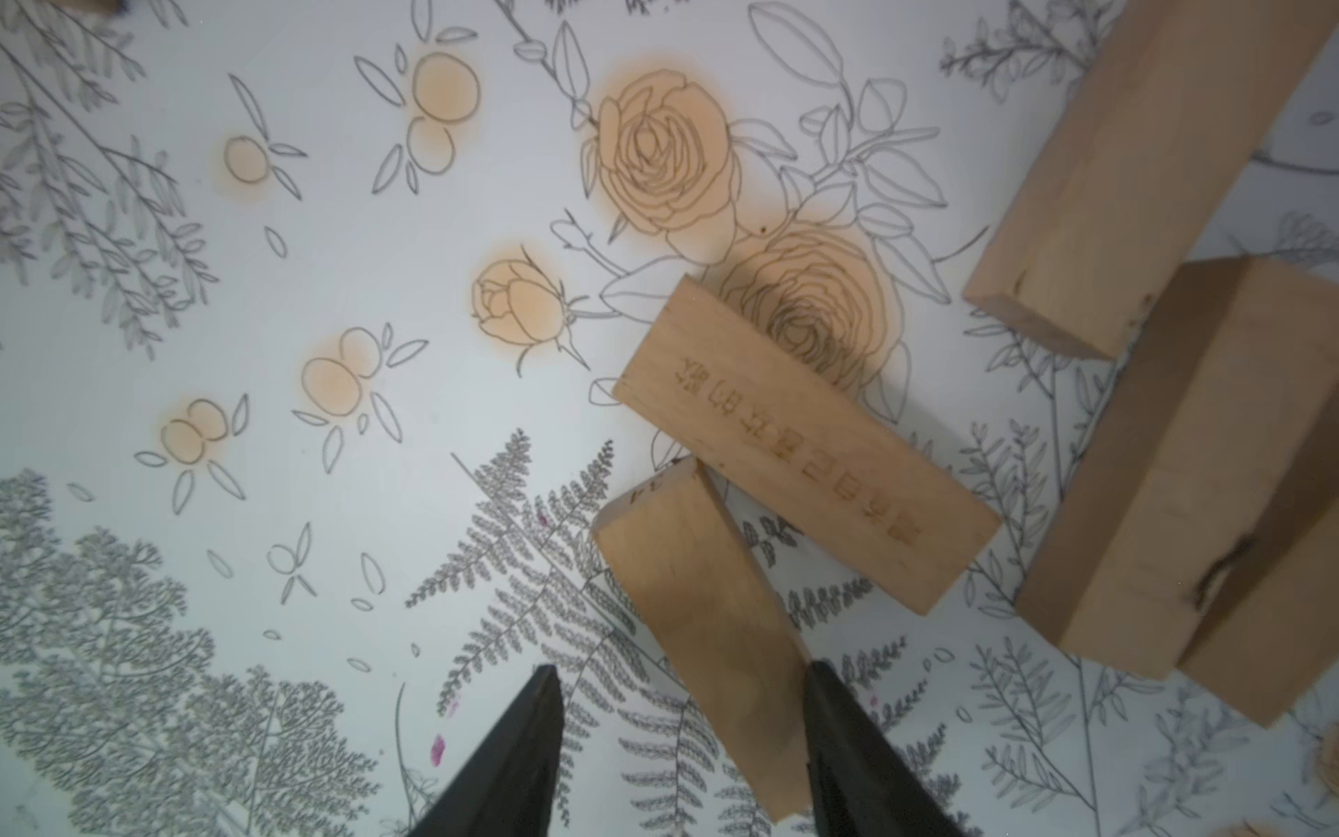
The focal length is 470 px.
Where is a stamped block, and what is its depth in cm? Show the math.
Pixel: (805, 454)
Edge pixels: (647, 334), (967, 565)
Span in pixels = sqrt((967 - 647)^2 + (565 - 334)^2) = 395 px
Actual span: about 7.5 cm
Depth = focal length * actual span / span in pixels = 470 * 7.5 / 395 = 8.9 cm
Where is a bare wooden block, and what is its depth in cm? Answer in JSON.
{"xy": [697, 614], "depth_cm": 9.6}
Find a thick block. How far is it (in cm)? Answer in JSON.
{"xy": [1197, 471], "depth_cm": 8.9}
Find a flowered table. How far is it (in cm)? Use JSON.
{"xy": [218, 303], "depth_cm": 10.1}
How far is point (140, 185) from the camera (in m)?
0.097
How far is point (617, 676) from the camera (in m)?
0.116
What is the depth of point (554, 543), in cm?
11.0
